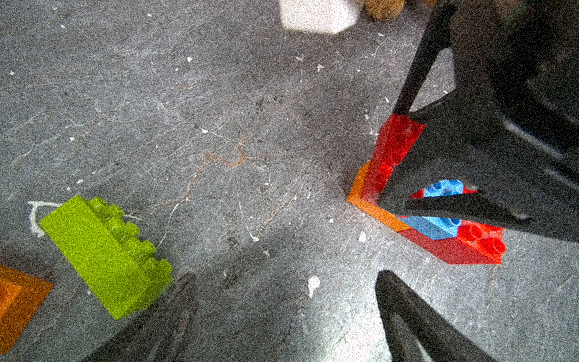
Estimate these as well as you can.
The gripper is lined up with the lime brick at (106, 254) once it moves 3.7 in to the left and 0.2 in up.
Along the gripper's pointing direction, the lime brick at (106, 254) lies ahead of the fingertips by 0.5 in.
